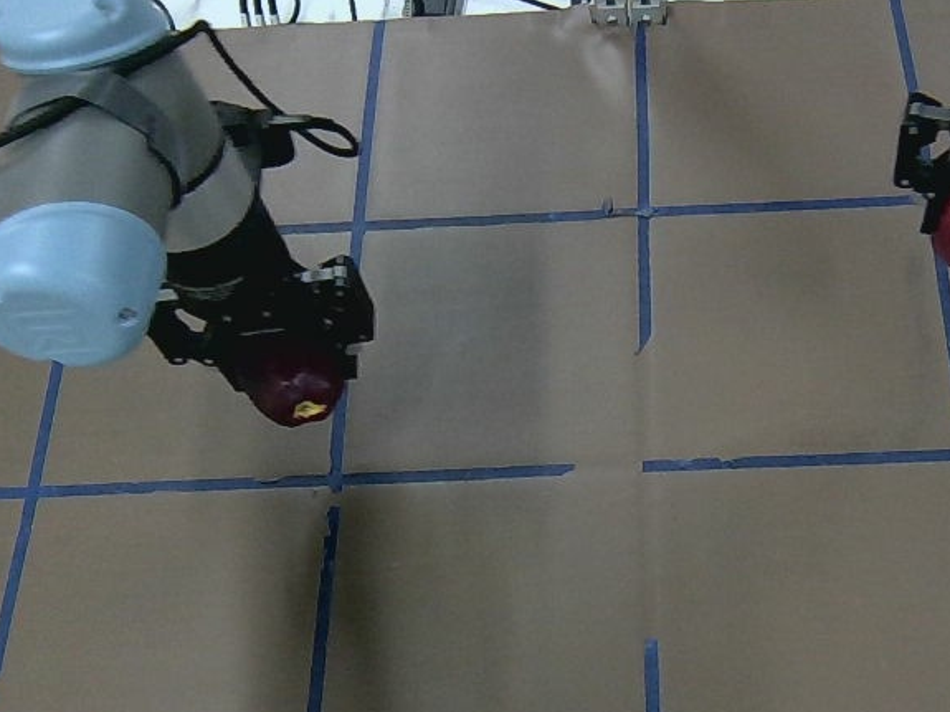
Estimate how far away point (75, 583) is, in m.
0.869
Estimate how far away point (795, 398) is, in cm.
90.3
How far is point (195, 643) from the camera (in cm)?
84.2
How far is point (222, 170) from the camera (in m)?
0.626
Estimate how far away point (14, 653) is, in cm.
85.2
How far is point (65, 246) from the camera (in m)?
0.490
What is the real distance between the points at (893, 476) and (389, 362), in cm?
40.9
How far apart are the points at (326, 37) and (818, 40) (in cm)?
45.9
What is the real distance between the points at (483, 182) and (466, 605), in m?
0.383
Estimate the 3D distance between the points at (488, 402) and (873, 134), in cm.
41.0
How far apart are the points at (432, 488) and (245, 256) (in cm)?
26.5
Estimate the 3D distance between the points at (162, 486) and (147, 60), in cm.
42.7
